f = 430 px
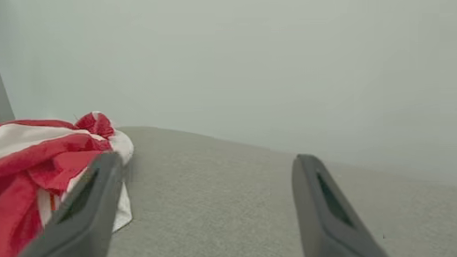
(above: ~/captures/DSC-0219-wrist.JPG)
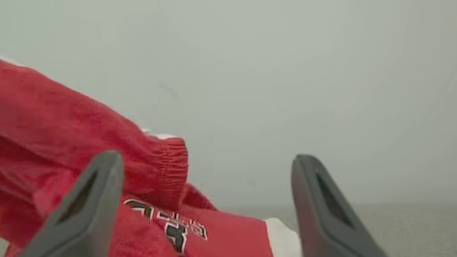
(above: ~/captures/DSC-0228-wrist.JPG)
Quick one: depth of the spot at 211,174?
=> 0.729 metres
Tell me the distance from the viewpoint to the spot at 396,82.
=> 0.619 metres
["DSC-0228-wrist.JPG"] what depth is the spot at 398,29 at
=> 0.590 metres
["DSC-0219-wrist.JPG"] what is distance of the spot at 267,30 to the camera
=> 0.682 metres
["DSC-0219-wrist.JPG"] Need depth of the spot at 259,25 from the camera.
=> 0.688 metres
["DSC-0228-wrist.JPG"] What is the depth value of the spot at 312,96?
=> 0.648 metres
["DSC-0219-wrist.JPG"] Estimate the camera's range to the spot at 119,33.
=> 0.879 metres
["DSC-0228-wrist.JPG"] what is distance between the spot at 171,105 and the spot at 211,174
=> 0.133 metres
